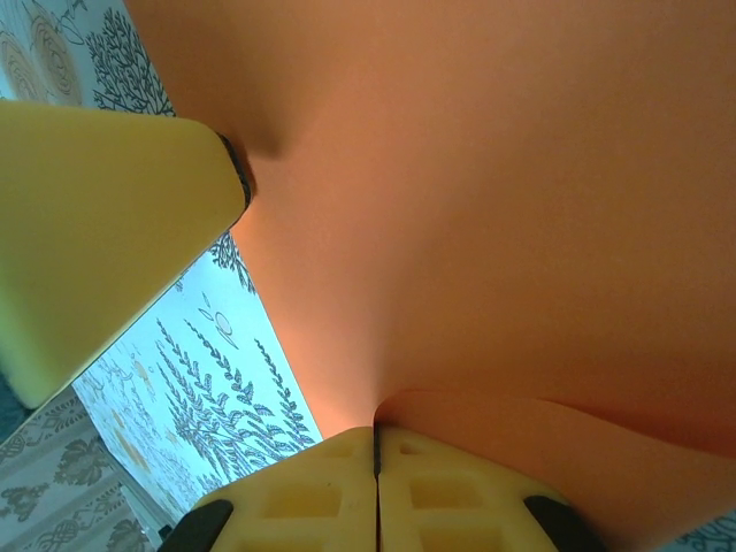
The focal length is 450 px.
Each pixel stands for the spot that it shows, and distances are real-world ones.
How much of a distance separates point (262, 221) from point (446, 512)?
2.41 inches

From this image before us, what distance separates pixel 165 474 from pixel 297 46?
1.085 ft

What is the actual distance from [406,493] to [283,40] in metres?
0.069

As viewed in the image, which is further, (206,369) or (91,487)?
(91,487)

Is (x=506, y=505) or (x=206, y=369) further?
(x=206, y=369)

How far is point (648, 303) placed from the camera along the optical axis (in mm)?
47

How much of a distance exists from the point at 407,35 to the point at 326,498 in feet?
0.211

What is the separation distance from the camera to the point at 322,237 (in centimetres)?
8.0

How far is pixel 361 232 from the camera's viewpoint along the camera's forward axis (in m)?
0.073

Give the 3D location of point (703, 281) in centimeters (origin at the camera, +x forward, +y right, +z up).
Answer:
(4.3, 3.2, -0.1)

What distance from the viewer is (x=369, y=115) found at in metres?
0.062

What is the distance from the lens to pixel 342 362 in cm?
9.3

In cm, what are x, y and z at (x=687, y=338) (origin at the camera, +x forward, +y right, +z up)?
(4.6, 3.3, -0.7)

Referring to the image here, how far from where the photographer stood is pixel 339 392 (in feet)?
0.324

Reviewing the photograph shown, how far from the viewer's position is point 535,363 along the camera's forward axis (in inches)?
2.42

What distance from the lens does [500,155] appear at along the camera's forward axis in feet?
0.169

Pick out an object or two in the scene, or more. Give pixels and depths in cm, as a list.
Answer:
- paper [483, 173]: 5.4 cm

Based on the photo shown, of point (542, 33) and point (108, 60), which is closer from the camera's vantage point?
point (542, 33)
